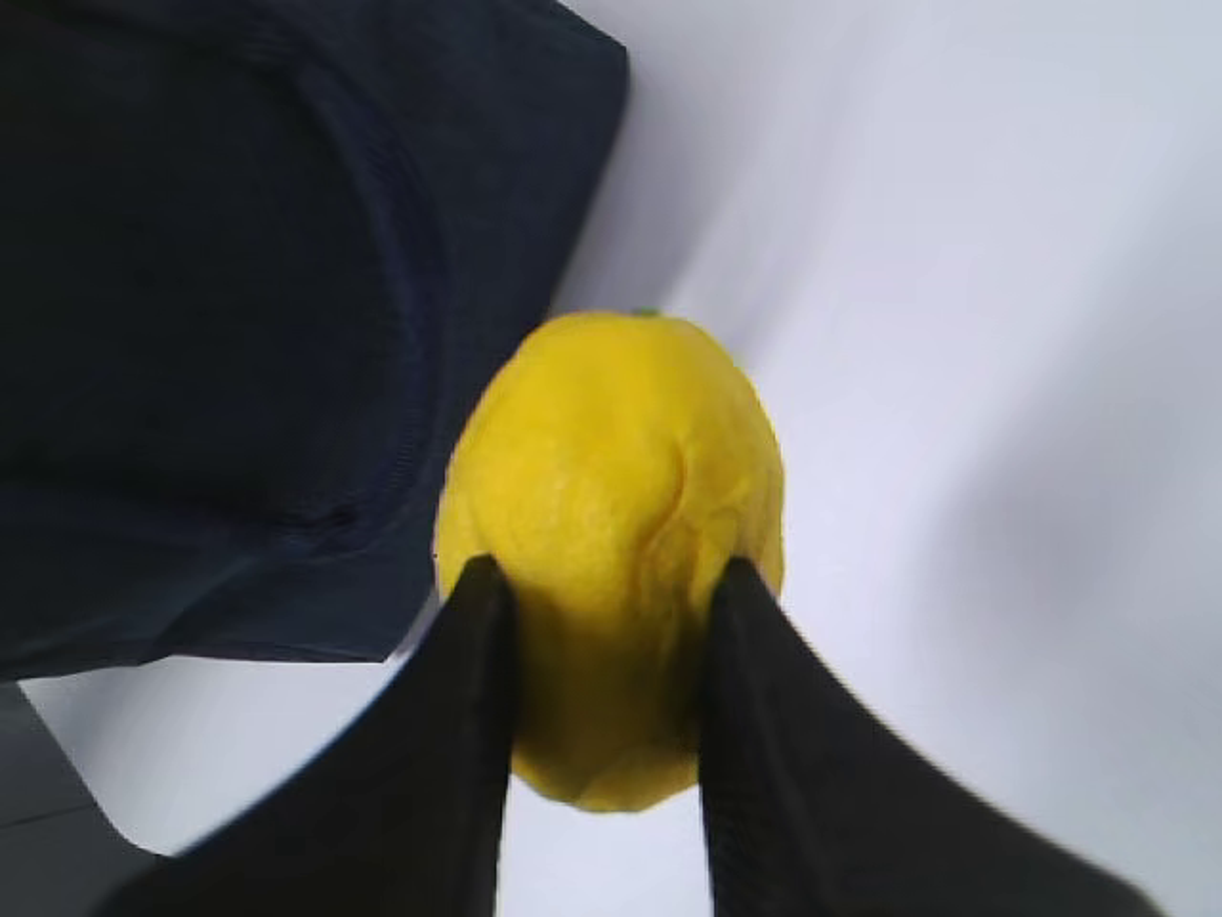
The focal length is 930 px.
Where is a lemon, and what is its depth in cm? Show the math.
Pixel: (613, 472)
Edges: (609, 314), (609, 810)
Size in the image = 810 - 314 = 496 px
True size ≈ 6.1 cm
Depth = focal length × true size / size in the image = 930 × 6.1 / 496 = 11.4 cm
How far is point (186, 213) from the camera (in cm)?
18.9
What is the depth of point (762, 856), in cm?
7.1
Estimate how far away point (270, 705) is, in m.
0.39
